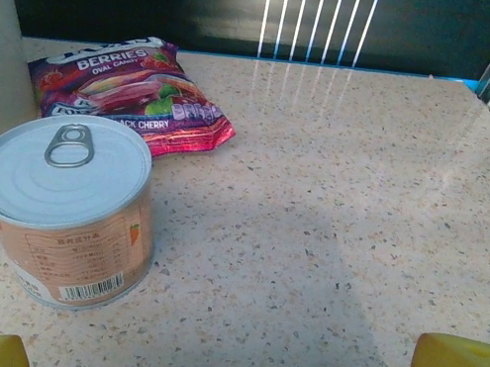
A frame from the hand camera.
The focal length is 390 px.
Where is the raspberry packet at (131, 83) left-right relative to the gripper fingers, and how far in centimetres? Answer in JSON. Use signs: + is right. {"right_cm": -6.2}
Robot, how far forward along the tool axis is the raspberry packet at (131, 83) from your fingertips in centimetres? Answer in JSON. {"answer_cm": 22.4}
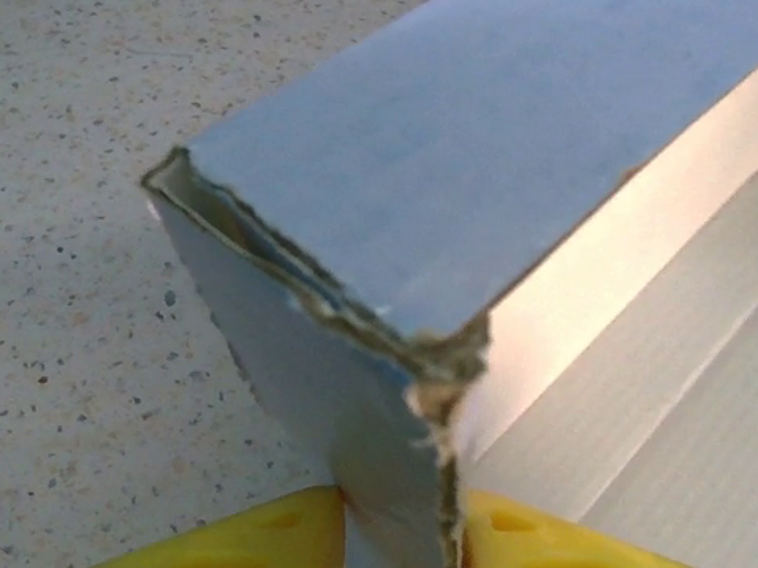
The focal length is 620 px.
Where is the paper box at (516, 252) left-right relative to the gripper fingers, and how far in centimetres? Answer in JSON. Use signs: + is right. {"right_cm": 1.1}
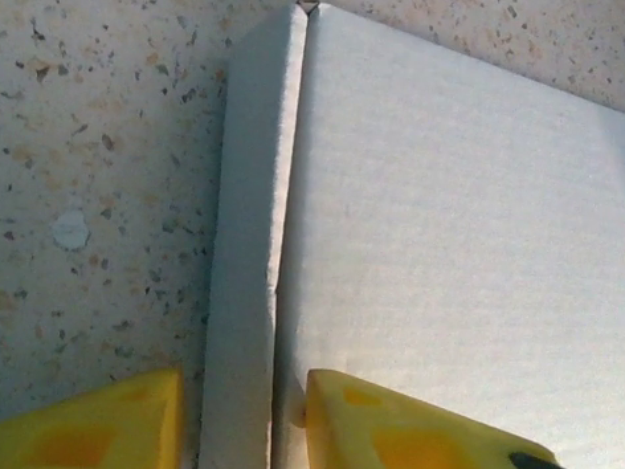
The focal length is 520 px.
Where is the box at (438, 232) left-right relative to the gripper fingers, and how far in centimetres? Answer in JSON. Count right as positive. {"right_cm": 4.2}
